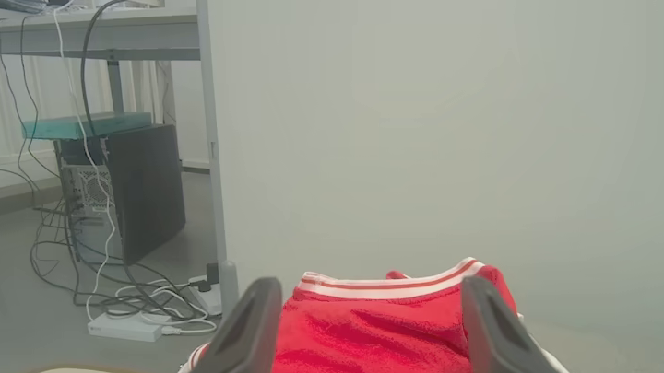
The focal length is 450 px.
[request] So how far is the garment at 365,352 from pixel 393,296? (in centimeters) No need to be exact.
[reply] 6 cm
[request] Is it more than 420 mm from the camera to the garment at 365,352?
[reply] No
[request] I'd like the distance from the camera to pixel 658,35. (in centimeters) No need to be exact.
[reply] 60 cm
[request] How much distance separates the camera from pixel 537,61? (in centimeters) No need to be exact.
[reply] 68 cm
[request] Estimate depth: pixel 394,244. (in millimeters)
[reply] 830 mm
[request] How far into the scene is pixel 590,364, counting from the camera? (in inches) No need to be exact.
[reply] 15 in
